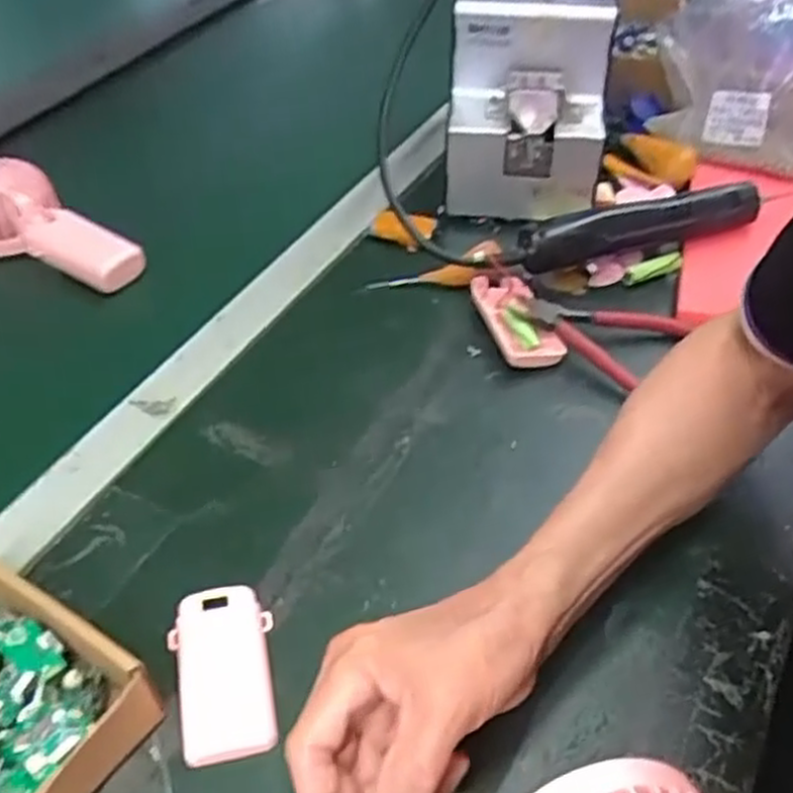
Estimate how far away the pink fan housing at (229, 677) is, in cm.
42.0
